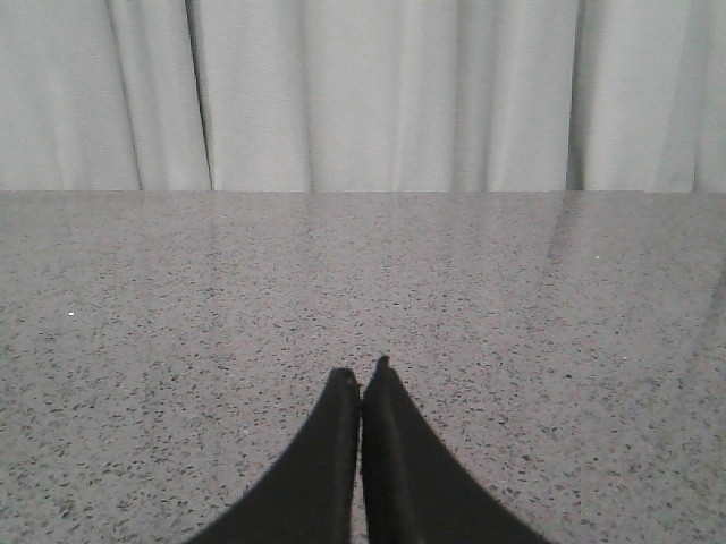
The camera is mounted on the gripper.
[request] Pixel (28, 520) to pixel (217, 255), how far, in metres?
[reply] ~0.250 m
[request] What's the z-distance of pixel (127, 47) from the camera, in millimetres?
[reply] ~527 mm
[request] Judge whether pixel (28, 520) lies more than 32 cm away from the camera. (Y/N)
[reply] N
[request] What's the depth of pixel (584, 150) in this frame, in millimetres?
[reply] ~634 mm
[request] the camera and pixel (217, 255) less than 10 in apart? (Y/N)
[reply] N
